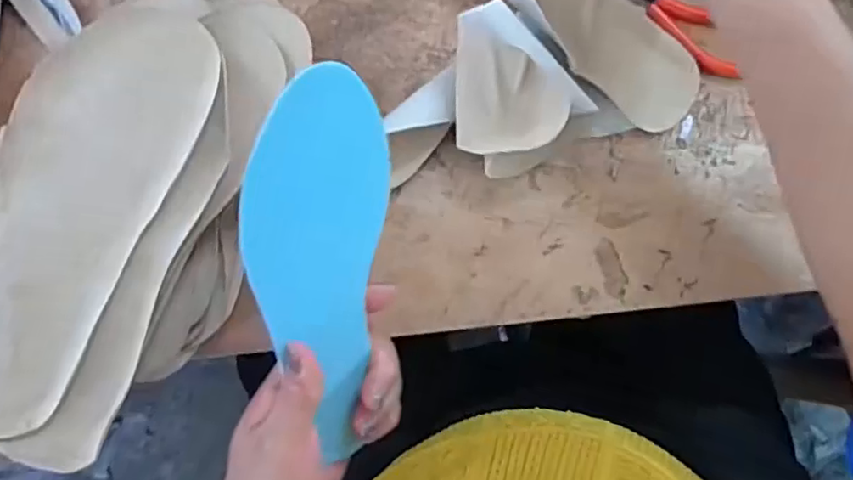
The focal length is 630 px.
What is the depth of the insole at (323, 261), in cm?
29.9
